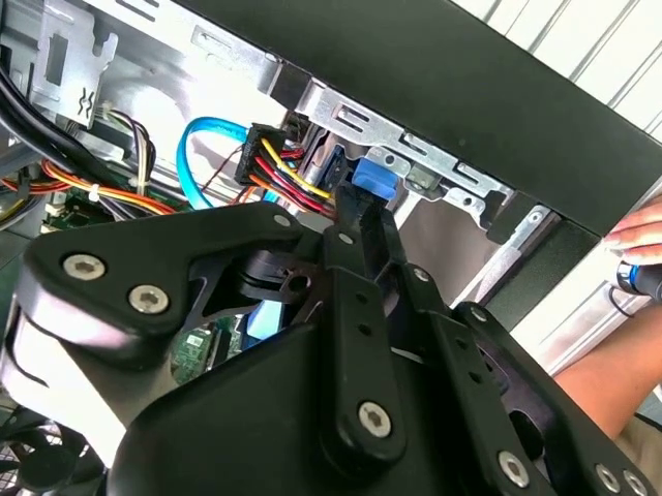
Q: What depth would a depth sensor at the camera report for the disk near (x=371, y=182) (centimetres)? Number only.
A: 15.1
Q: Is the camera more than 12 cm away from the surface at (x=438, y=196)? Yes or no?
A: Yes
Q: Check whether the distance from the camera to the surface at (x=112, y=350) exceeds 10 cm. Yes or no?
A: No
Q: Distance of the surface at (x=40, y=446) from the lens (centimetres)? Number only.
A: 33.4
Q: Distance from the disk near (x=371, y=182) to the surface at (x=480, y=64) (centimetres)? Number only.
A: 5.2
